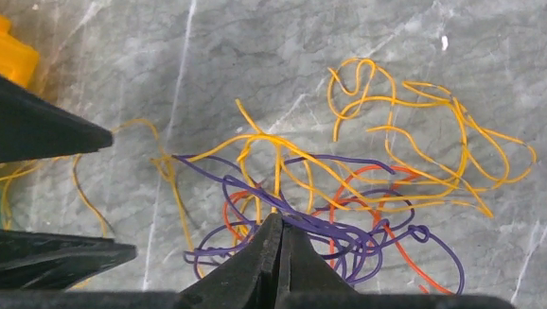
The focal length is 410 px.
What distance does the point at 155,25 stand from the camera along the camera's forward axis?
0.908 ft

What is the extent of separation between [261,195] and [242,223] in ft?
0.08

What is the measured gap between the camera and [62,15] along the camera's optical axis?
300mm

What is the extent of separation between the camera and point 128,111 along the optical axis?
0.947ft

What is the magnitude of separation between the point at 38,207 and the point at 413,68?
0.29 metres

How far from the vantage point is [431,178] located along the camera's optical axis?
0.742ft

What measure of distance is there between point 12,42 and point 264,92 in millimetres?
163

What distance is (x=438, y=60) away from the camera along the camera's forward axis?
22.1 centimetres

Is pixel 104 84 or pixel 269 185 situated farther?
pixel 104 84

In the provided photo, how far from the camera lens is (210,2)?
26.3 centimetres

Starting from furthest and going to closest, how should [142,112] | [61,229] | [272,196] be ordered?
[61,229] → [142,112] → [272,196]

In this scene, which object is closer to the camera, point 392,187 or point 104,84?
point 392,187

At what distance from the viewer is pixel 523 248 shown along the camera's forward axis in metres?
0.21

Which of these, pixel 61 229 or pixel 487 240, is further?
pixel 61 229

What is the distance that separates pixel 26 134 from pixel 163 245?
0.365ft

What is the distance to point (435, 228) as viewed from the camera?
0.23 metres

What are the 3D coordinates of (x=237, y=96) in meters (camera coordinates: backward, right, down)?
(-0.261, -0.022, -0.036)

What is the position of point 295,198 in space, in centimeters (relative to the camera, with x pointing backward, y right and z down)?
(-25.3, 1.4, 2.8)

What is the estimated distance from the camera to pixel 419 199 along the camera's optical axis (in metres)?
0.23

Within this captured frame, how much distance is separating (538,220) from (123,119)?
265mm

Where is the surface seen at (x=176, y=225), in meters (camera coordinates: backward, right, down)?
(-0.283, -0.066, 0.049)

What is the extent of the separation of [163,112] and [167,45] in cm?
4.4

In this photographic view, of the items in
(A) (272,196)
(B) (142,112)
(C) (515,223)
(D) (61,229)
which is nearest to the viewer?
(C) (515,223)
